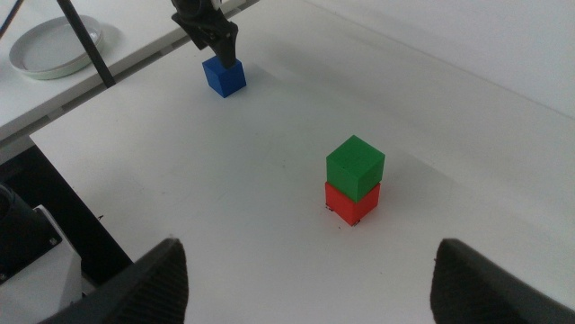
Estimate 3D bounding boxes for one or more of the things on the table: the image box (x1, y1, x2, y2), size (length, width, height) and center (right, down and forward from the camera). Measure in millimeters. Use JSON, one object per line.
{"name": "red cube", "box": [325, 182, 380, 226], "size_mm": [66, 34, 49], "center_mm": [83, 57, 524]}

